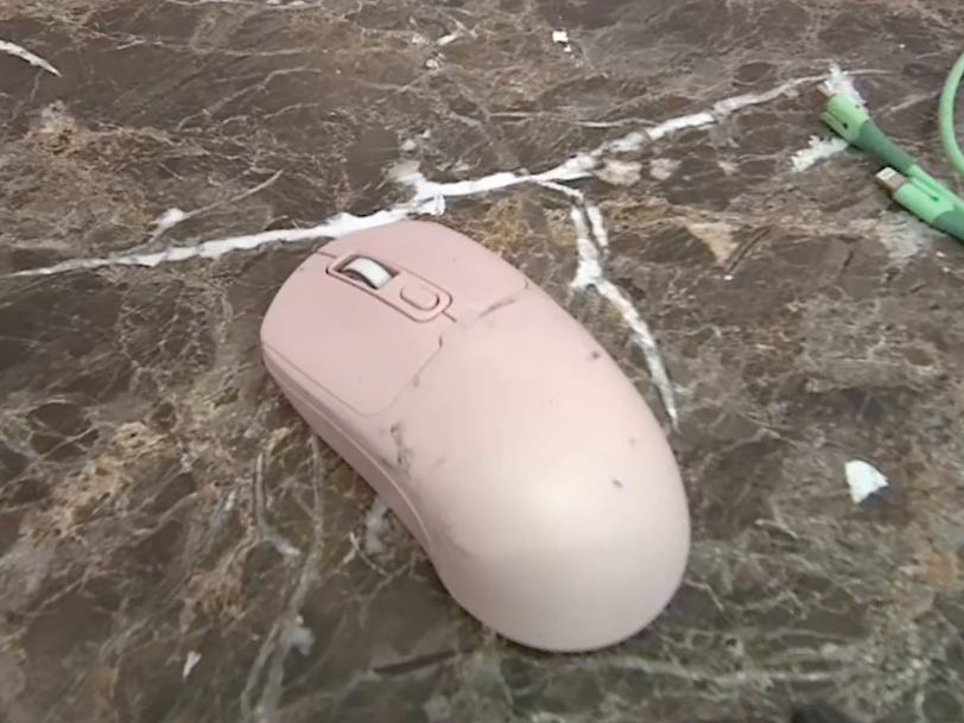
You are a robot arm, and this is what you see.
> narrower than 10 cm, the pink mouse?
yes
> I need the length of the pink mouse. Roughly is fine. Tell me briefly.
close to 11 cm
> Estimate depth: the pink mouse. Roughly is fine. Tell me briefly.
Approximately 17 cm.
